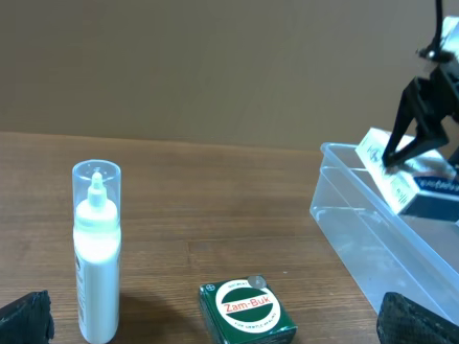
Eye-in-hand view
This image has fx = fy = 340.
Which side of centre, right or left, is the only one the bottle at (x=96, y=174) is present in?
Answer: Left.
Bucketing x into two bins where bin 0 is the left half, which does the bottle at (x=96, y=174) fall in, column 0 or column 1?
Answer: Column 0.
